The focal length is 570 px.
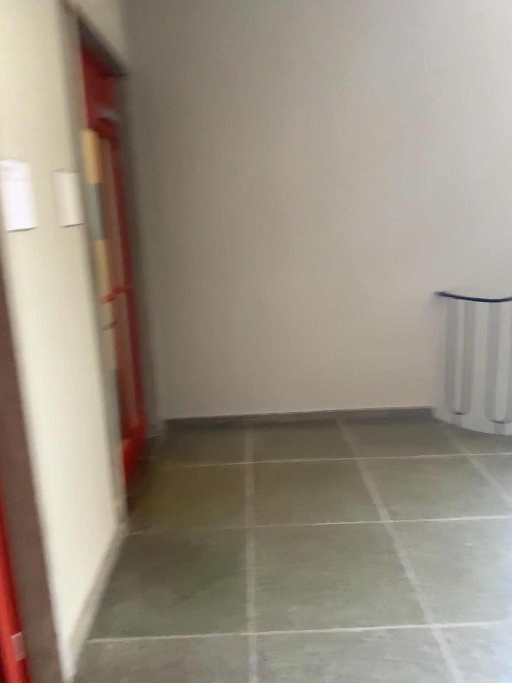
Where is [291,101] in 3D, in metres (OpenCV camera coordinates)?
(0.22, -1.56, 3.73)

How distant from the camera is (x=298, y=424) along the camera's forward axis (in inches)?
163

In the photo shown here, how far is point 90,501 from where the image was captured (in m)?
2.42

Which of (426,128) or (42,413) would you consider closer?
(42,413)

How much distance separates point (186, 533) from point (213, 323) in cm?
166

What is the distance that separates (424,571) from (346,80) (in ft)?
9.78

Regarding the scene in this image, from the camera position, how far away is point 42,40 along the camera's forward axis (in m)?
2.11

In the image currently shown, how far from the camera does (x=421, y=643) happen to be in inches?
79.6

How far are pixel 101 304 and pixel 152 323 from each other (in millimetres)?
1166

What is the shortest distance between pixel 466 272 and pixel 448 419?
1.07 m

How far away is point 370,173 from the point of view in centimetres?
385

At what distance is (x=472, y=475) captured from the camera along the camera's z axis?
3252 mm

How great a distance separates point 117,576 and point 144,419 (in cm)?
150

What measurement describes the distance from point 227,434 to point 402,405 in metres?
1.32

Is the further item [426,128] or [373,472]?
[426,128]

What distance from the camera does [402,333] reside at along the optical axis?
4.10 metres

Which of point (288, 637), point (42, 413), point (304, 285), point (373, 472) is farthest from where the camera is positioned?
point (304, 285)

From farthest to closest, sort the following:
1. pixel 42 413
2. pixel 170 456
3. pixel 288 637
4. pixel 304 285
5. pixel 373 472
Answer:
pixel 304 285, pixel 170 456, pixel 373 472, pixel 288 637, pixel 42 413

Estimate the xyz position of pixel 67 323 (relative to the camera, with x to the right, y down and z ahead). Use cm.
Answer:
(-75, -7, 224)

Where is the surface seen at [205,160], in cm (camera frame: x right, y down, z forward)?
(-35, -120, 380)

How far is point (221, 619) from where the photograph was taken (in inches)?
85.8

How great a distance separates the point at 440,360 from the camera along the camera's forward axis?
13.6 ft

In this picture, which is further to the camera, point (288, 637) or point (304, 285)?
point (304, 285)
